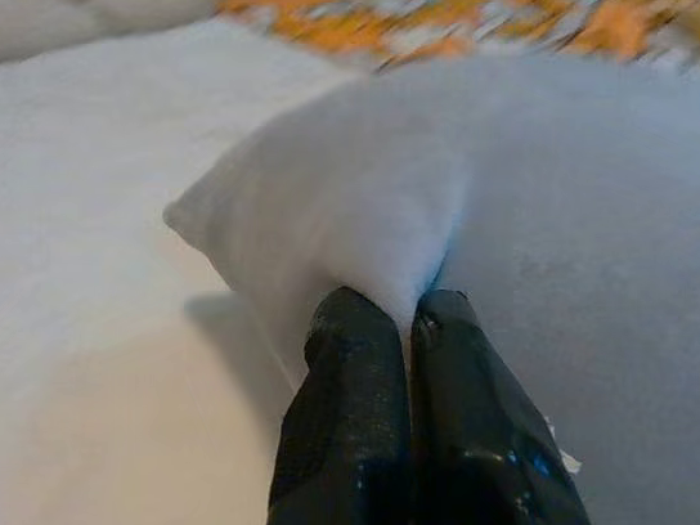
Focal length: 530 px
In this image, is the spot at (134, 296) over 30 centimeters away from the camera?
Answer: yes
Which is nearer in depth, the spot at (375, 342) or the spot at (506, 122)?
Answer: the spot at (375, 342)
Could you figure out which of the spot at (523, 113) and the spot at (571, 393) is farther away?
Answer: the spot at (523, 113)
